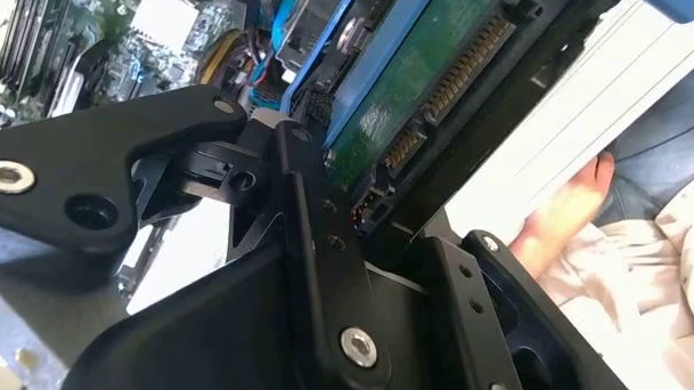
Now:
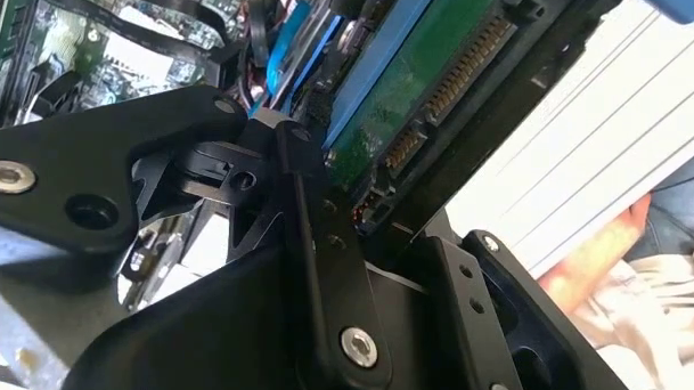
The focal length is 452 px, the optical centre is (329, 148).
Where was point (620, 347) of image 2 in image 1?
[587, 298]
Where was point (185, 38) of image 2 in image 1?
[200, 10]
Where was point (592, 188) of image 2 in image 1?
[553, 147]
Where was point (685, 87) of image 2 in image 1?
[628, 55]
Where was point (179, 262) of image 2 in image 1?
hidden
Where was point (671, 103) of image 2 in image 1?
[617, 69]
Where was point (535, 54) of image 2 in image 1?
on the gripper
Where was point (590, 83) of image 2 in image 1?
hidden
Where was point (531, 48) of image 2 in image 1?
on the gripper
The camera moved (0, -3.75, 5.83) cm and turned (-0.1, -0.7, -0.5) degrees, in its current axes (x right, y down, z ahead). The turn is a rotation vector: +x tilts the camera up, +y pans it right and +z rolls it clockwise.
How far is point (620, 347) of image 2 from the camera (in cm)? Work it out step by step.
Match in image 1: (587, 298)
Lens distortion: small
Without the rotation = (587, 298) rotated by (0.1, 0.7, 0.5) degrees = (593, 300)
Disparity in y = 300 - 347 = -47 px
Pixels from centre = 300 - 148 = 152 px
Depth = (focal length · move down - pixels from centre · move ahead) / disparity = (452 · (-3.75) - 152 · 5.83) / (-47) = (-1695 - 886.16) / (-47) = -2581.16 / (-47) = 54.9 cm
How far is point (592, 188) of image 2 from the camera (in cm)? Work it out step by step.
Match in image 1: (553, 147)
Lens distortion: small
Without the rotation = (553, 147) rotated by (0.1, 0.7, 0.5) degrees = (560, 148)
Disparity in y = 148 - 188 = -40 px
Pixels from centre = 148 - 148 = 0 px
Depth = (focal length · move down - pixels from centre · move ahead) / disparity = (452 · (-3.75) - 0 · 5.83) / (-40) = (-1695 - 0) / (-40) = -1695 / (-40) = 42.4 cm
